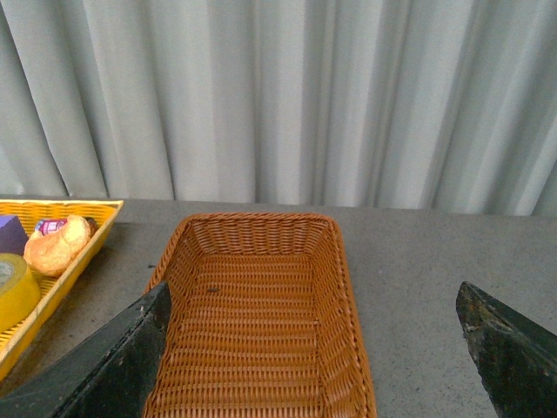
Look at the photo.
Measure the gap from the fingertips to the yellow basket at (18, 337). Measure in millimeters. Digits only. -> 397
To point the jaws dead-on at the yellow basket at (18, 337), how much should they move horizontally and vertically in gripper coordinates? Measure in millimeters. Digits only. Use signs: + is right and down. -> [-282, 223]
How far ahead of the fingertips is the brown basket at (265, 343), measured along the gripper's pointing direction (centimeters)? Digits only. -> 20.1
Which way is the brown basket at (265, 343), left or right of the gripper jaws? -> left
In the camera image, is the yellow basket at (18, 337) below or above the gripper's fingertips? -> below
